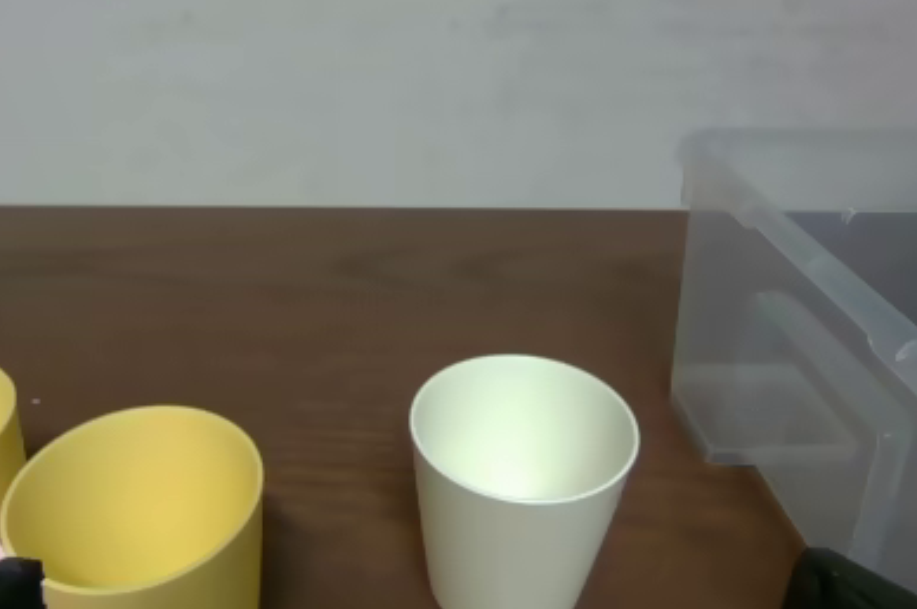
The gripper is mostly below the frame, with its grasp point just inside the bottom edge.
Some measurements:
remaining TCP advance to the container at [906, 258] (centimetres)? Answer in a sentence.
The approach depth from the fingertips to the container at [906, 258] is about 28.2 cm.
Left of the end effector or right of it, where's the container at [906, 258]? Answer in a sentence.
The container at [906, 258] lies to the gripper's right.
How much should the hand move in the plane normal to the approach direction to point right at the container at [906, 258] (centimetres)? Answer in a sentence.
The in-plane displacement from the gripper axis to the container at [906, 258] amounts to 25.1 cm right and 6.5 cm down.
